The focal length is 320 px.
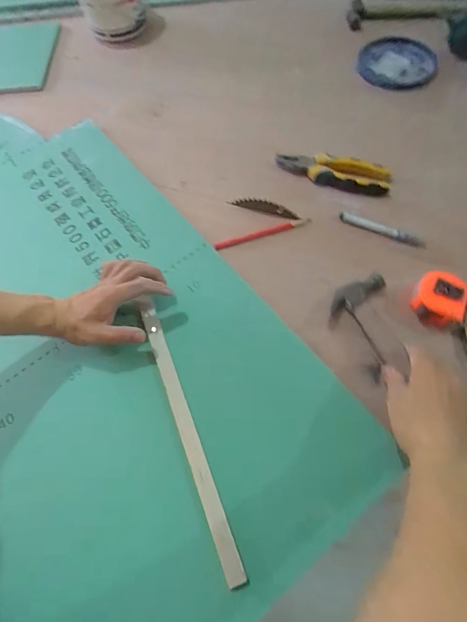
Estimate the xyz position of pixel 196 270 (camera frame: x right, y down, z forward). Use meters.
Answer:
(-0.058, -0.063, 0.506)

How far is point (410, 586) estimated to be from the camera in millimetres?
192

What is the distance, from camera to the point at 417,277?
0.47 metres

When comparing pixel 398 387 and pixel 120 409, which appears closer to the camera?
pixel 398 387

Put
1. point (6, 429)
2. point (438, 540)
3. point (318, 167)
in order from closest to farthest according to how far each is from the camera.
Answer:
point (438, 540)
point (6, 429)
point (318, 167)

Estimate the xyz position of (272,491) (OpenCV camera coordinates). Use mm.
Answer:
(47, 218, 391)

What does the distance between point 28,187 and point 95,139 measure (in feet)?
0.50

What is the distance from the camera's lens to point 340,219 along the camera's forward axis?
536mm

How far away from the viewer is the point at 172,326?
0.48 metres

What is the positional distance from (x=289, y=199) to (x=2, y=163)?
0.54 m

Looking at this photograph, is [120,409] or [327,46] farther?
[327,46]

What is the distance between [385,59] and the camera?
2.301 feet

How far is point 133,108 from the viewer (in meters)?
0.69

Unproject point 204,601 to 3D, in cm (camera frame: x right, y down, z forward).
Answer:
(-3.1, 30.9, 34.5)

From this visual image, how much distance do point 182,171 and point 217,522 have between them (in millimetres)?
605

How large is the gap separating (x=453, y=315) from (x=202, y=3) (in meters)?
1.03

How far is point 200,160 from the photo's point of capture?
668 mm

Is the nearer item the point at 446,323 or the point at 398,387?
the point at 398,387

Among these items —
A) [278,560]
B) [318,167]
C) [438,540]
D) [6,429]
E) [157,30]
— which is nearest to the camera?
[438,540]

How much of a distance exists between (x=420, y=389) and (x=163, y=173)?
23.60 inches

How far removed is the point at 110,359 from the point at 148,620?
0.29 m

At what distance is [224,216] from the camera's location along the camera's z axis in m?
0.56

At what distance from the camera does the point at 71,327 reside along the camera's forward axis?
0.41 meters
